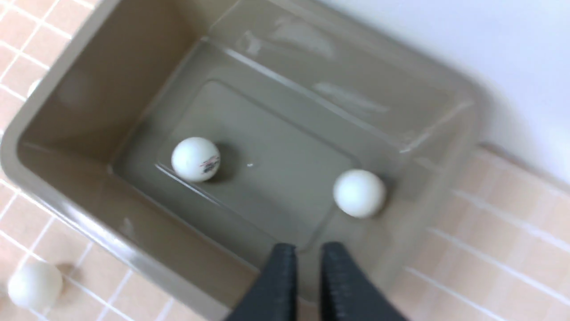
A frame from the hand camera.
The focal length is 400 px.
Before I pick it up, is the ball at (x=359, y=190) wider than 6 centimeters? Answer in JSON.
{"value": false}
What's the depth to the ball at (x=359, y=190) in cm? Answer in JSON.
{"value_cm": 32.6}
